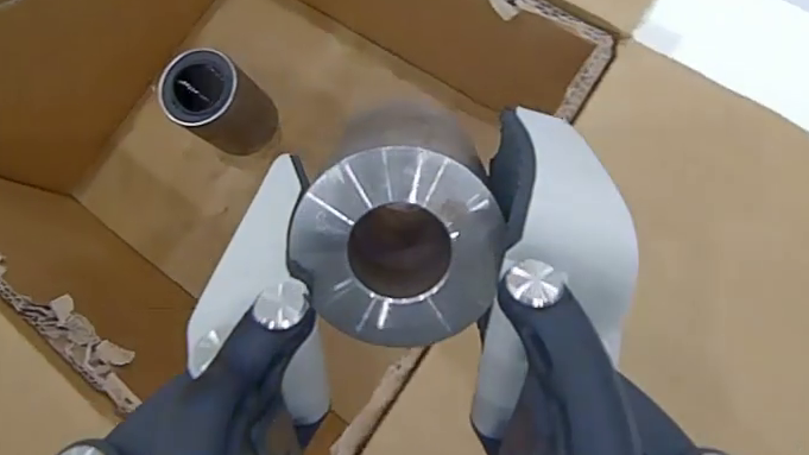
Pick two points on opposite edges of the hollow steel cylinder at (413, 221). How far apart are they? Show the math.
Physical size ≈ 3.6 cm
Endpoints: (291, 268), (490, 193)
Size in the image = sqrt((490 - 291)^2 + (268 - 193)^2) = 213 px
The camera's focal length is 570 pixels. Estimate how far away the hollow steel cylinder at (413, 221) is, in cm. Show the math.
Distance = focal length * physical size / size in the image = 570 * 3.6 / 213 = 9.6 cm
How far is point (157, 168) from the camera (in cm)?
40.8
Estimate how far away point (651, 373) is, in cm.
18.6
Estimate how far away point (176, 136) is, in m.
0.413
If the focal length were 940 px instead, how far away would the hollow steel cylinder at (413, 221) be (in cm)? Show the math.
Distance = focal length * physical size / size in the image = 940 * 3.6 / 213 = 15.9 cm
